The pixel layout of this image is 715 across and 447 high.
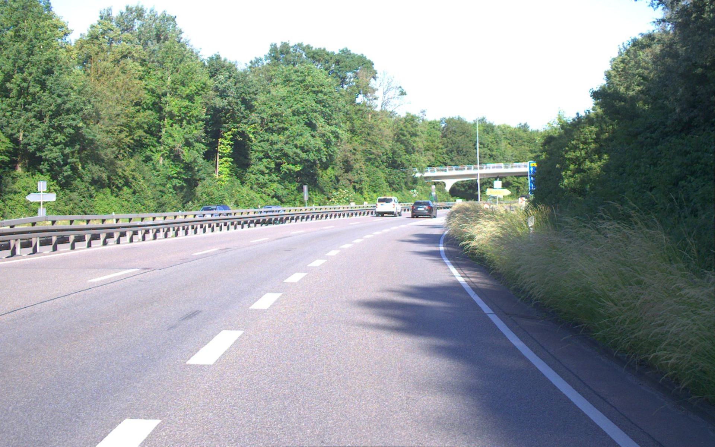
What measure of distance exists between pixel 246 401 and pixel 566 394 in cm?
261

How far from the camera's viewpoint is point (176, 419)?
29.4 feet

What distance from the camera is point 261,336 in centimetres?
1445

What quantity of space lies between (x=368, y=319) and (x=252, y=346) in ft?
11.5

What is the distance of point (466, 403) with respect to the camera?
994 centimetres

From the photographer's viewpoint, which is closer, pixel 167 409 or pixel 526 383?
pixel 167 409

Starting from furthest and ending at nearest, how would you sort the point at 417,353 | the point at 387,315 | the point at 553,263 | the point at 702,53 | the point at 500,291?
the point at 702,53, the point at 500,291, the point at 387,315, the point at 553,263, the point at 417,353

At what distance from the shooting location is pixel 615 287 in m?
11.9

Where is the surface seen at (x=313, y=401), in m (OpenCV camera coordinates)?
(-0.32, 1.41, 9.87)

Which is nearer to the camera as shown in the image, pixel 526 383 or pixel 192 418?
pixel 192 418

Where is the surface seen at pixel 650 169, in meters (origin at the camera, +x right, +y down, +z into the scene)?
(7.38, -1.24, 31.88)

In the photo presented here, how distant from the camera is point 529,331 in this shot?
15462 mm

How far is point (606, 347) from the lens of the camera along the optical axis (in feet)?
43.5

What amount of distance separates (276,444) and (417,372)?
3.70 meters

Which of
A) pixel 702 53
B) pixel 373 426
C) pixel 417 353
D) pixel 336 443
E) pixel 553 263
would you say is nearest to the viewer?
pixel 336 443

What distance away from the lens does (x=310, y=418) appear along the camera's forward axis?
30.3ft

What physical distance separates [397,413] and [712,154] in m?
19.2

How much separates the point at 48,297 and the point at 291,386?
10.0m

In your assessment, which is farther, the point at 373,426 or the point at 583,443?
the point at 373,426

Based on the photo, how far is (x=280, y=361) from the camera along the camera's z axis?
488 inches

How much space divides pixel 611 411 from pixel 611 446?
143 centimetres

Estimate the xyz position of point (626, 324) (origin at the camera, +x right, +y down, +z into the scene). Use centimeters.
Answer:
(265, 102, 1244)

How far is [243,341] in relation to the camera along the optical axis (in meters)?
13.9
